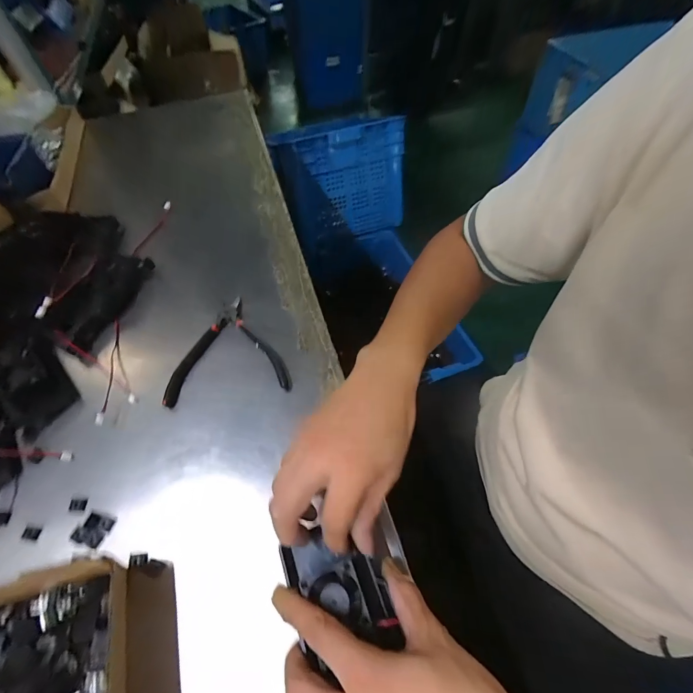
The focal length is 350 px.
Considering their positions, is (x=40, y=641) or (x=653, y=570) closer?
(x=40, y=641)

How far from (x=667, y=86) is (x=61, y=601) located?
533mm

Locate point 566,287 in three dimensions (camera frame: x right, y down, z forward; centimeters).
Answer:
(18.0, -4.9, 29.4)

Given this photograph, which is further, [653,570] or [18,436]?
[18,436]

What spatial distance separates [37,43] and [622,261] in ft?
4.74

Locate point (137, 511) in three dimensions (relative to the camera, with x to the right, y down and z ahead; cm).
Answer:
(-19.4, 15.2, 30.8)

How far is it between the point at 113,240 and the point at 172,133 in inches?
18.78

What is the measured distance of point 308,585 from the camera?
239 mm

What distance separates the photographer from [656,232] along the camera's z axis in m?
0.23

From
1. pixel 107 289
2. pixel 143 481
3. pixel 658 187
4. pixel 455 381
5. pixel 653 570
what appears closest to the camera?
pixel 658 187

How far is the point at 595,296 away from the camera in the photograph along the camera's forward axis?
271 millimetres

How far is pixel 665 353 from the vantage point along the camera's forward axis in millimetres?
236

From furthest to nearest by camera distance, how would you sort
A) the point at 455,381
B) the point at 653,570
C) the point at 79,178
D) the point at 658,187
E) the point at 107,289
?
1. the point at 455,381
2. the point at 79,178
3. the point at 107,289
4. the point at 653,570
5. the point at 658,187

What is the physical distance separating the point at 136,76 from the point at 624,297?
96.70 inches

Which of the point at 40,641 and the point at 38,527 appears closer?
the point at 40,641

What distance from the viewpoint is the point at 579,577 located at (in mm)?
342

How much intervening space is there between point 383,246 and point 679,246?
1111 millimetres

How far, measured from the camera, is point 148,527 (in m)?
0.30

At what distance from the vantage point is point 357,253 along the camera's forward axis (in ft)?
4.20

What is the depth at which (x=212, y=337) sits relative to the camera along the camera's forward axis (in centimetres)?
38.5

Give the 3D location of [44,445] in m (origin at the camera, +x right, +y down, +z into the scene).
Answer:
(-0.309, 0.100, 0.336)

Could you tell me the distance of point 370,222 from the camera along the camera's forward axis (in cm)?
121.2

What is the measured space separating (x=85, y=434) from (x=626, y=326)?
0.49 meters
